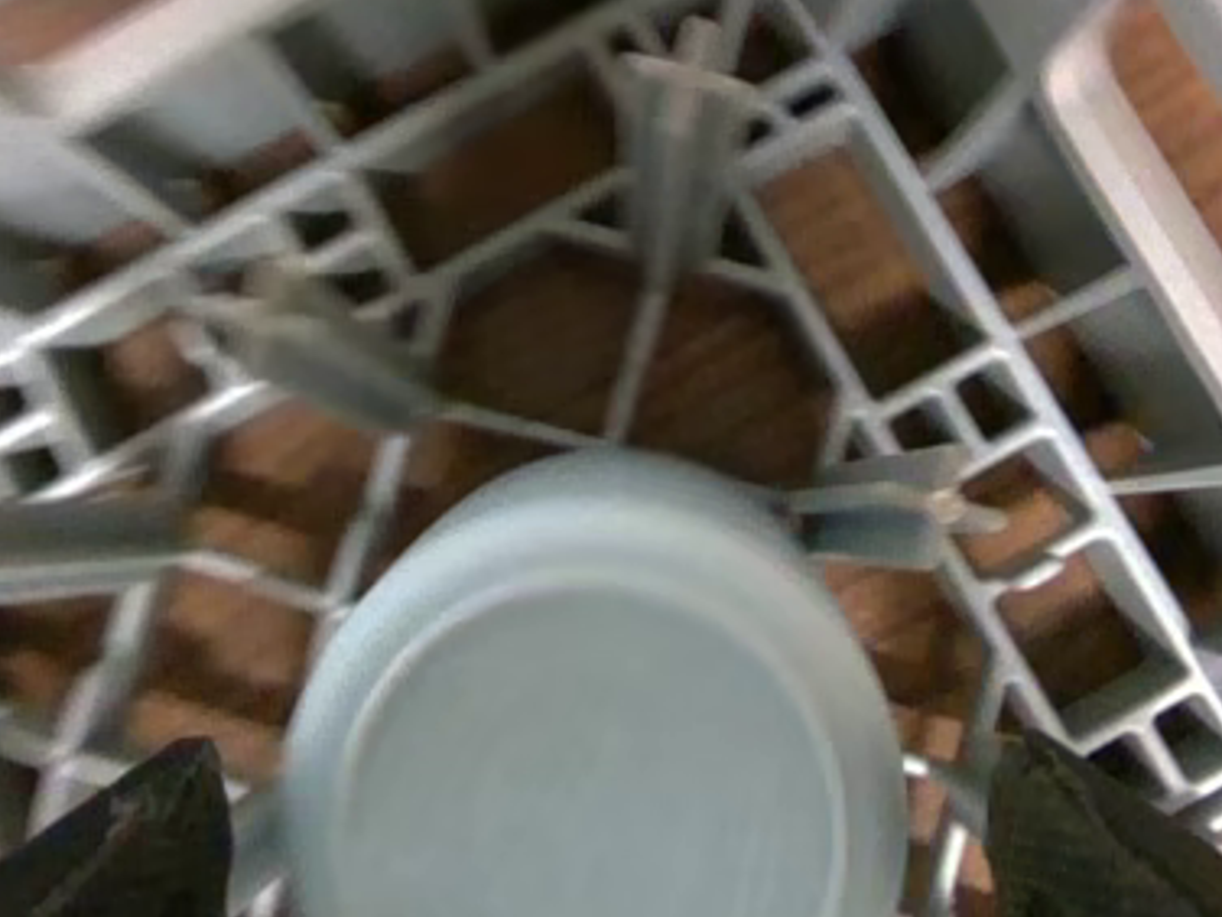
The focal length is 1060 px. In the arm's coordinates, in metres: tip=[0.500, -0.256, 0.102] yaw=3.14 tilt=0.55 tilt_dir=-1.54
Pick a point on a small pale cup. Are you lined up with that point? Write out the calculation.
Small pale cup: pixel (593, 736)
Where the gripper would land: (605, 825)
Gap right in the picture ≈ -0.001 m
Gap up in the picture ≈ 0.008 m
Picture right, in the arm's axes = (cos(yaw), sin(yaw)) = (cos(3.14), sin(3.14)) = (-1.000, 0.002)
Picture up, in the arm's axes = (-sin(yaw), cos(yaw)) = (-0.002, -1.000)
Move = gap right × picture right + gap up × picture up = -0.001 × (-1.000, 0.002) + 0.008 × (-0.002, -1.000) = (0.001, -0.008) m
Target = tip + move = (0.500, -0.256) + (0.001, -0.008) = (0.501, -0.264) m
Length of the move = √(0.001² + (-0.008)²) = 0.008 m
Lined up (within 0.02 m)? 0.008 < 0.02, so yes
